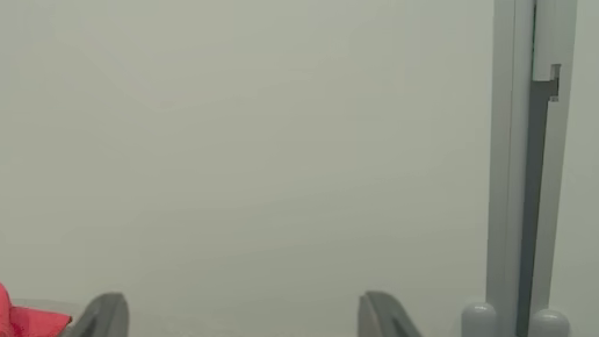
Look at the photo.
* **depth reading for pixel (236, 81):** 0.697 m
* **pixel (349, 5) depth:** 0.630 m
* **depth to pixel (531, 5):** 0.579 m
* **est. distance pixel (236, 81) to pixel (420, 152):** 0.229 m
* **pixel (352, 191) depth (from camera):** 0.681 m
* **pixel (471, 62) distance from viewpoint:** 0.604 m
